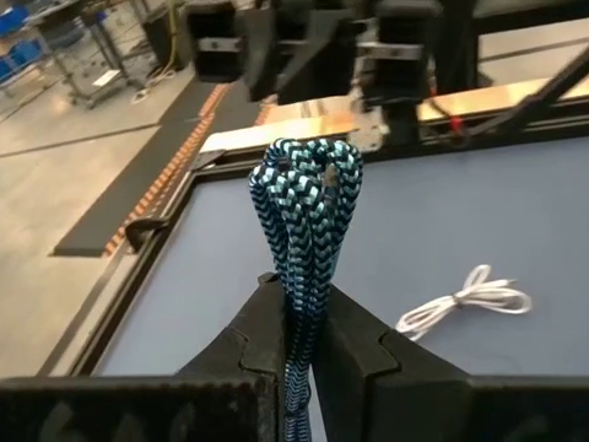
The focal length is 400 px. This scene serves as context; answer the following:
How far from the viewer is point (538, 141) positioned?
0.566 meters

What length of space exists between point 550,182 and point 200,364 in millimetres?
557

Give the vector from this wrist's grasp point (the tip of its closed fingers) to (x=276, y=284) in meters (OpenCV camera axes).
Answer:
(-0.005, -0.004, -0.010)

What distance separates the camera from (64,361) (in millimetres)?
1615

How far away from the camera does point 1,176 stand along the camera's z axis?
345.1cm

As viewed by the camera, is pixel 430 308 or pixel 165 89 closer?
pixel 430 308

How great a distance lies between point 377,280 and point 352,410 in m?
0.408

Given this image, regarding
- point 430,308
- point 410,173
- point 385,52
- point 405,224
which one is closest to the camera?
point 385,52

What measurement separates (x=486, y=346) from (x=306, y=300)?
0.348m

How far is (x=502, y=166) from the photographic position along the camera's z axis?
1.806 ft

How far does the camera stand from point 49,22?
370.4 centimetres

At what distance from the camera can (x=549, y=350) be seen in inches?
14.13

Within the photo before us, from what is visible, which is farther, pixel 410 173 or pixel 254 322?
pixel 410 173

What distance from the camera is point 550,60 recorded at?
2.323 meters

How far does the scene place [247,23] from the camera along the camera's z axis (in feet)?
0.937

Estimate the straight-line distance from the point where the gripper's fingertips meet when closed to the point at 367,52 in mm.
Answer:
238

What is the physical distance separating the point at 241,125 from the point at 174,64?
5.959ft

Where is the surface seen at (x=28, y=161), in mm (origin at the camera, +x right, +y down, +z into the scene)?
(-2500, -562, 3521)

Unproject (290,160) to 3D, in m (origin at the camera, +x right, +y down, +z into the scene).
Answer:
(-0.001, -0.013, 0.089)

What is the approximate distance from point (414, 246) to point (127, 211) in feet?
7.346

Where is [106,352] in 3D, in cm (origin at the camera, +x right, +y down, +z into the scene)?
(-23.9, 16.8, 48.2)

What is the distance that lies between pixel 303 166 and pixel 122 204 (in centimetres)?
262.6

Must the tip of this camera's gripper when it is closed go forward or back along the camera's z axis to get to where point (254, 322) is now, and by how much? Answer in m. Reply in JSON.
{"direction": "back", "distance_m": 0.034}

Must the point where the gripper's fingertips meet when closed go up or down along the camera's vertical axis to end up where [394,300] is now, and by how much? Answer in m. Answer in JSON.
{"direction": "down", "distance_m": 0.065}

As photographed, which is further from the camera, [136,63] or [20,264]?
[136,63]

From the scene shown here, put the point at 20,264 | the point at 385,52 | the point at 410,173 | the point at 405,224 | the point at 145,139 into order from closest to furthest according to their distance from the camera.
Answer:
the point at 385,52, the point at 405,224, the point at 410,173, the point at 20,264, the point at 145,139

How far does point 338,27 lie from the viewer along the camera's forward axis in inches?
10.72
